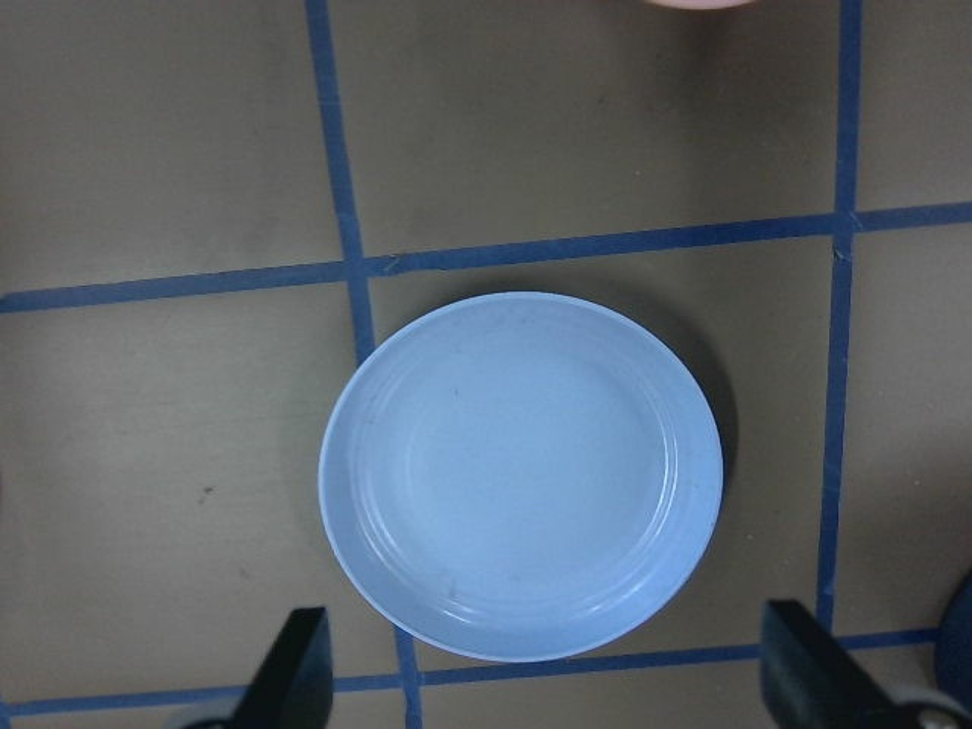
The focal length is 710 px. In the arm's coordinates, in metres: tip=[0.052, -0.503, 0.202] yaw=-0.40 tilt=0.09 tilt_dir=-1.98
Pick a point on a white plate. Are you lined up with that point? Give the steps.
White plate: pixel (521, 479)
Going straight down, the gripper lands at: (513, 395)
Offset right in the picture ≈ 0.004 m
Offset up in the picture ≈ -0.046 m
Picture right, in the arm's axes = (cos(yaw), sin(yaw)) = (cos(-0.40), sin(-0.40)) = (0.921, -0.389)
Picture up, in the arm's axes = (-sin(yaw), cos(yaw)) = (0.389, 0.921)
Move = offset right × picture right + offset up × picture up = 0.004 × (0.921, -0.389) + (-0.046) × (0.389, 0.921) = (-0.014, -0.044) m
Goal = tip + move = (0.052, -0.503) + (-0.014, -0.044) = (0.038, -0.547) m
Length of the move = √((-0.014)² + (-0.044)²) = 0.046 m
Lined up (within 0.02 m)? 0.046 ≥ 0.02, so no
